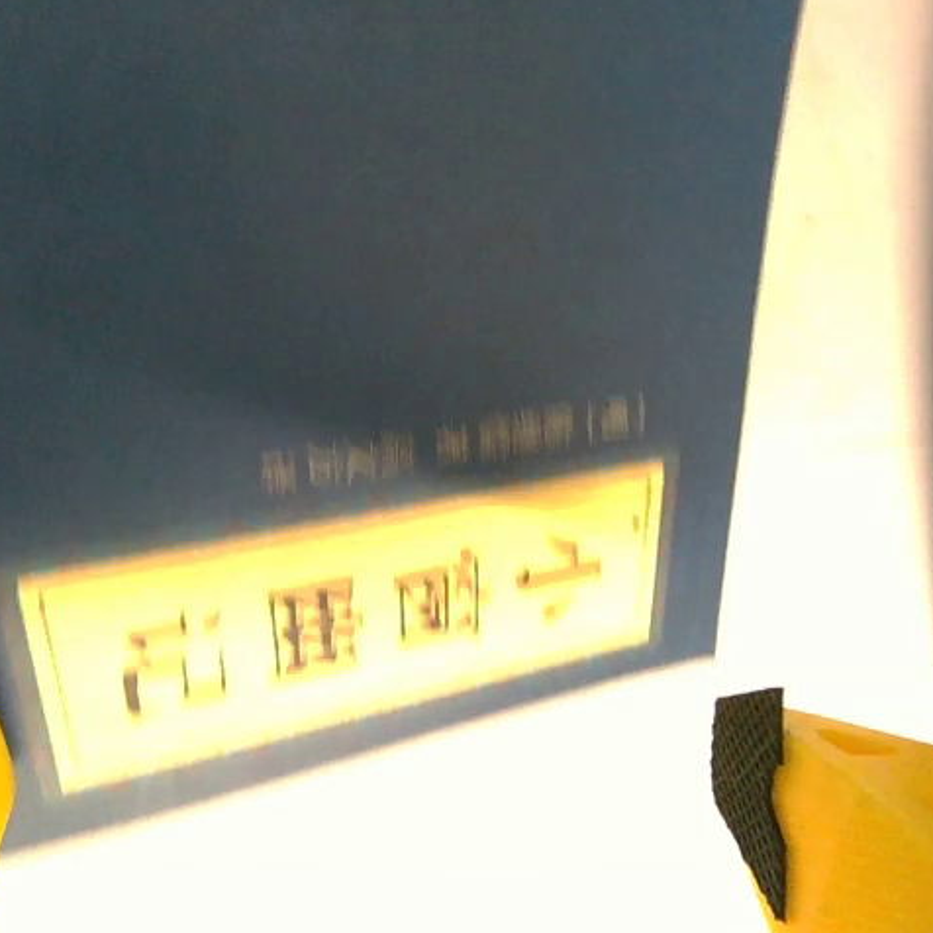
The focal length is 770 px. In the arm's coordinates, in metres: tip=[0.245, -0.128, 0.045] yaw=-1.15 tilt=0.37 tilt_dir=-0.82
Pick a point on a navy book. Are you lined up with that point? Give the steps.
Navy book: at (236, 375)
Where the gripper would land: (318, 656)
Offset right in the image ≈ -0.009 m
Offset up in the image ≈ 0.043 m
Image right, in the arm's axes = (cos(yaw), sin(yaw)) = (cos(-1.15), sin(-1.15)) = (0.408, -0.913)
Image up, in the arm's axes = (-sin(yaw), cos(yaw)) = (0.913, 0.408)
Move = offset right × image right + offset up × image up = -0.009 × (0.408, -0.913) + 0.043 × (0.913, 0.408) = (0.036, 0.026) m
Goal = tip + move = (0.245, -0.128) + (0.036, 0.026) = (0.281, -0.102) m
Length of the move = √(0.036² + 0.026²) = 0.044 m
Lined up (within 0.02 m)? 0.044 ≥ 0.02, so no
